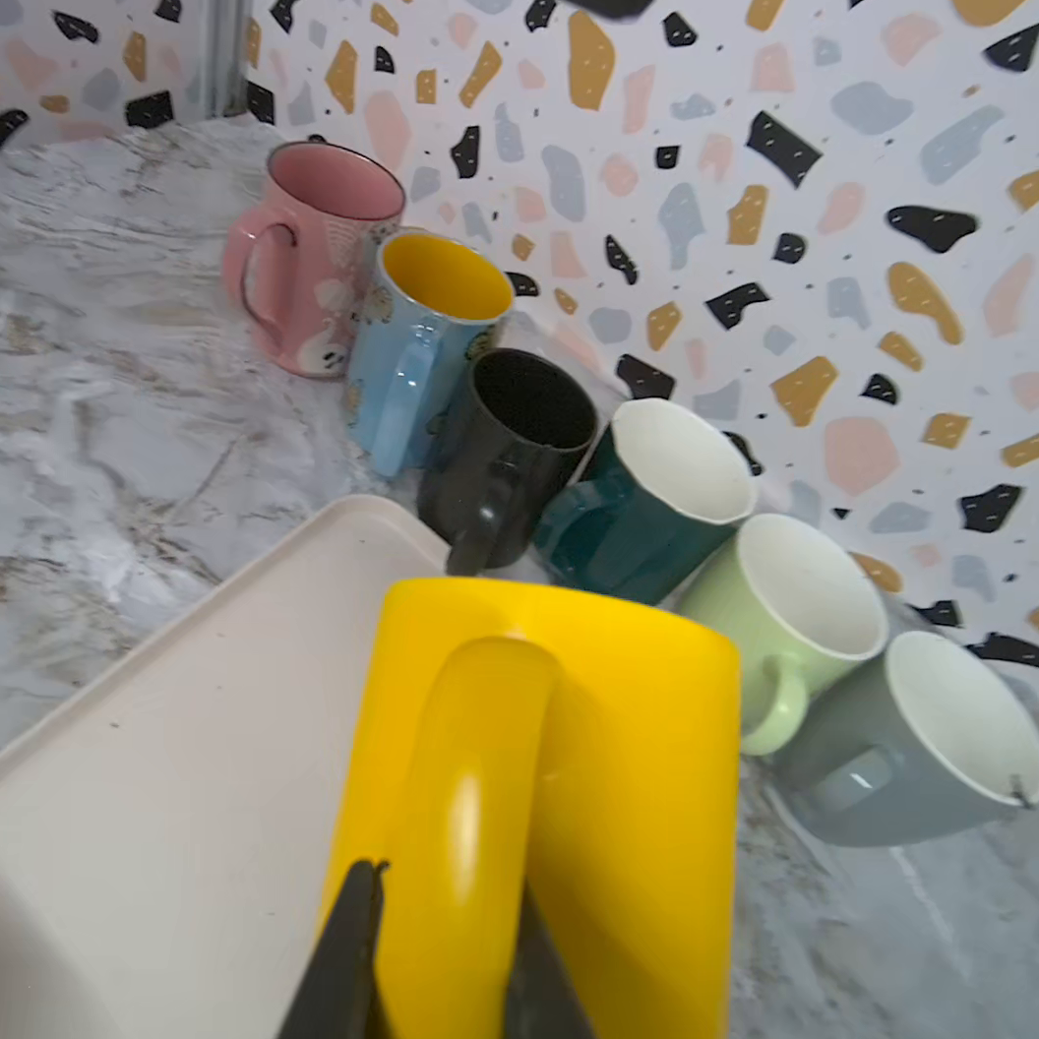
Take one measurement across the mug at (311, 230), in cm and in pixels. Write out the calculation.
Physical span: about 13.6 cm
Opposite edges: (265, 352), (344, 147)
Span in pixels = sqrt((344 - 265)^2 + (352 - 147)^2) = 220 px
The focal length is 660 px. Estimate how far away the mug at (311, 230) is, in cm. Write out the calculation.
Depth = focal length * physical span / span in pixels = 660 * 13.6 / 220 = 40.8 cm
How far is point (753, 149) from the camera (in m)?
0.480
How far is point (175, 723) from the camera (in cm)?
29.8
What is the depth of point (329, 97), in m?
0.664
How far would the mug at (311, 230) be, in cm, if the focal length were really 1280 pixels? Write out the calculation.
Depth = focal length * physical span / span in pixels = 1280 * 13.6 / 220 = 79.1 cm
